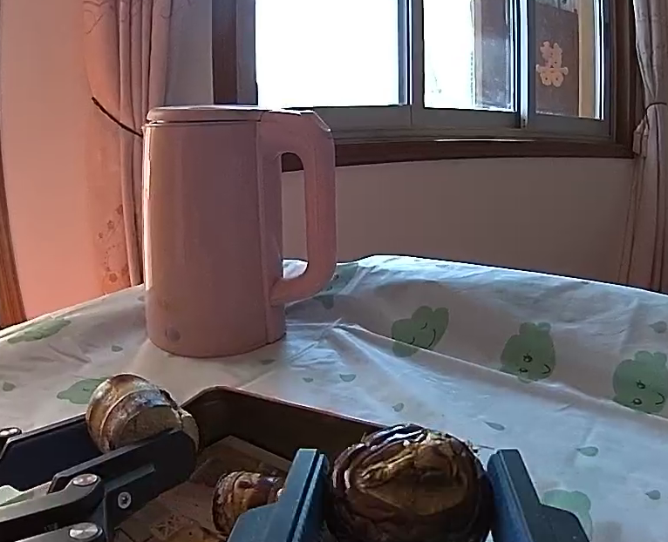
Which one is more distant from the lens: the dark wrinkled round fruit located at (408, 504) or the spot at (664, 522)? the spot at (664, 522)
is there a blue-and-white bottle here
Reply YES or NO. NO
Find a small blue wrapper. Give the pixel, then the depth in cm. no small blue wrapper in this image
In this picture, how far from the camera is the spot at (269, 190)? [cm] 45.7 cm
